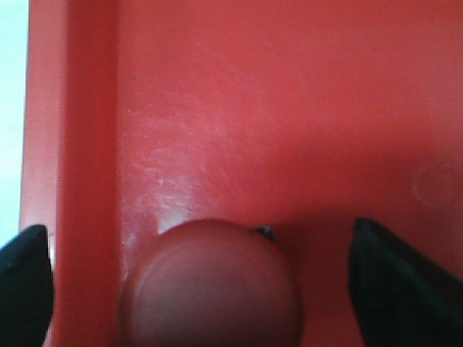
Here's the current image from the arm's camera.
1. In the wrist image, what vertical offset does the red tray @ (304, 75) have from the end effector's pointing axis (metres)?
Up 0.022 meters.
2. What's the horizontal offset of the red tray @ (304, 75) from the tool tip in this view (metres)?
Right 0.036 meters.
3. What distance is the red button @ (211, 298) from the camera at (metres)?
Around 0.101 meters.
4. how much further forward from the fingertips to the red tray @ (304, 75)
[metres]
Around 0.086 meters.
